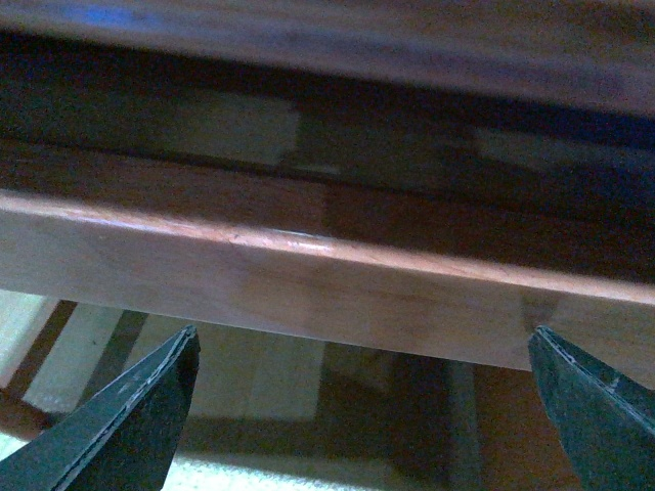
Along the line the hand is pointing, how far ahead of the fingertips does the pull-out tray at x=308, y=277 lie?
8 mm

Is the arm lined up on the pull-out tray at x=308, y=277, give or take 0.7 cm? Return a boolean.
false

